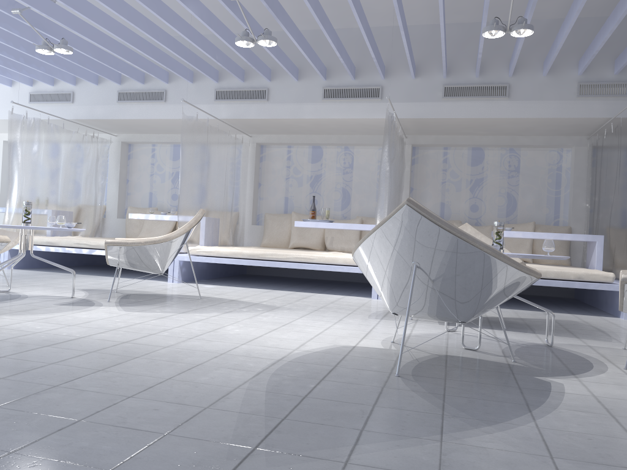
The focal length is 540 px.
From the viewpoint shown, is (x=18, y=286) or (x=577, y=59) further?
(x=577, y=59)

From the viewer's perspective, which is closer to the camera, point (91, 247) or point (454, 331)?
point (454, 331)

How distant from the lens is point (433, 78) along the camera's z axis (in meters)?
6.18

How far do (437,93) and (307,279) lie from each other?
9.59 ft

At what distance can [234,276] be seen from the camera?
23.3 feet

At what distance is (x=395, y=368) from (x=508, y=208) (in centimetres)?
524

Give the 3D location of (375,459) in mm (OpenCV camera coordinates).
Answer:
(160, 578, 1398)

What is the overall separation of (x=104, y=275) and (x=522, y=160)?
5402mm

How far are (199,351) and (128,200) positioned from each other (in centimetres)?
649

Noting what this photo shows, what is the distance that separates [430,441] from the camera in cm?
155

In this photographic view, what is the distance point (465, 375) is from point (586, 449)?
820mm

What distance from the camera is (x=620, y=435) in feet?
5.53

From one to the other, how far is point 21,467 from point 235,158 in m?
6.26

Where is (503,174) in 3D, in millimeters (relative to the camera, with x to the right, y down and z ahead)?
(2483, -798, 7115)

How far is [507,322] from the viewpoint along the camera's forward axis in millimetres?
4119

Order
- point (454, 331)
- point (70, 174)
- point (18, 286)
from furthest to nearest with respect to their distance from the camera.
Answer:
point (70, 174)
point (18, 286)
point (454, 331)

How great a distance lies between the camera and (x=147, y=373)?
6.92 ft

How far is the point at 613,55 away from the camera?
572 centimetres

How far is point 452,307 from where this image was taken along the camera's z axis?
2.45 m

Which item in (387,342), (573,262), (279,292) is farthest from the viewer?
(573,262)

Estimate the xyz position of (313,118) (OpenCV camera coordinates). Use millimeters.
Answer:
(-4, -1403, 6531)

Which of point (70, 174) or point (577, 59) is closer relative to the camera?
point (577, 59)

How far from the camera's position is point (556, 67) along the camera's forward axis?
19.2 feet
